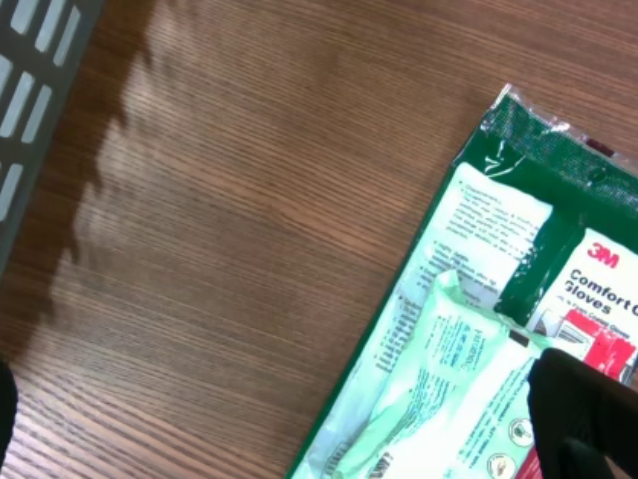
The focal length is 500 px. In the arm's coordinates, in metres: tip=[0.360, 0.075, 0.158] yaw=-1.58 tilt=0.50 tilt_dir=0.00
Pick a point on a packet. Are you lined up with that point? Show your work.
Packet: pixel (565, 237)
Going straight down, the gripper lands at: (272, 282)
Gap right in the picture ~ 0.151 m
Gap up in the picture ~ 0.026 m
Picture right, in the arm's axes = (cos(yaw), sin(yaw)) = (cos(-1.58), sin(-1.58)) = (-0.009, -1.000)
Picture up, in the arm's axes = (-sin(yaw), cos(yaw)) = (1.000, -0.009)
Move = gap right * picture right + gap up * picture up = 0.151 * (-0.009, -1.000) + 0.026 * (1.000, -0.009) = (0.025, -0.151) m
Target = tip + move = (0.360, 0.075) + (0.025, -0.151) = (0.385, -0.076) m
Length of the move = sqrt(0.025**2 + (-0.151)**2) = 0.153 m
Lined up (within 0.02 m)? 0.153 >= 0.02, so no
